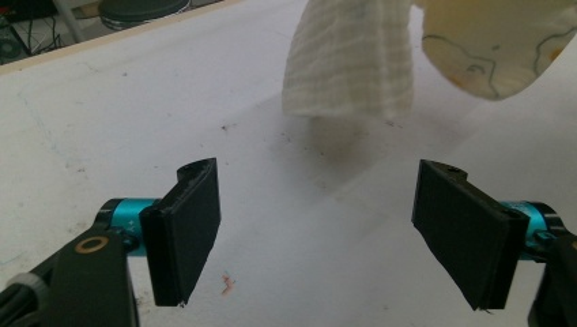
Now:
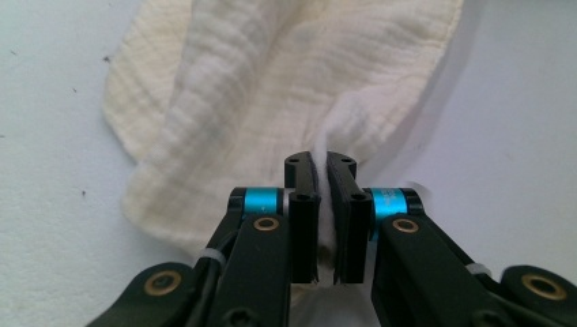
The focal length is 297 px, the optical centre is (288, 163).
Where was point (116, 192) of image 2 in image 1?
hidden
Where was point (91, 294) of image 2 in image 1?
hidden
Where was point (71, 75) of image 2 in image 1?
[200, 135]
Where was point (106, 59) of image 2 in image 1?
[223, 127]
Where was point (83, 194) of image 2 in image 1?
hidden
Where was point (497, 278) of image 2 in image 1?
out of view
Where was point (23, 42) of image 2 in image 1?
[175, 109]
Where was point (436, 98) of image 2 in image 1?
hidden
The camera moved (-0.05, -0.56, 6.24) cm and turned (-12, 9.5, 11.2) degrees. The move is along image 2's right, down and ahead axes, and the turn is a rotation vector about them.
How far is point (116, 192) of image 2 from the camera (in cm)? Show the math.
Match in image 1: hidden, so can't triangulate
Depth by eye ≈ 12.9 cm
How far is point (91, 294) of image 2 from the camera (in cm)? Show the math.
Match in image 1: hidden, so can't triangulate
Depth by eye ≈ 10.7 cm
